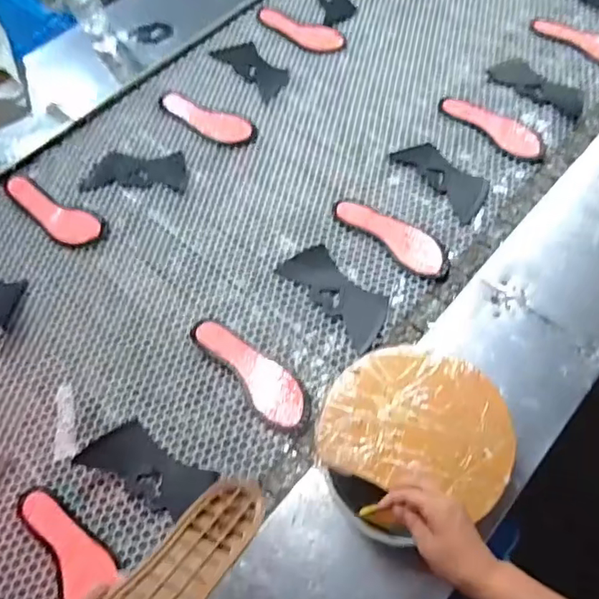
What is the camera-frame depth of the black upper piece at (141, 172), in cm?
102.0
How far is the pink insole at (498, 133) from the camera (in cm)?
103.1
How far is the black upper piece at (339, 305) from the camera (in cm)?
86.9
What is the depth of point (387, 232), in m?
0.92
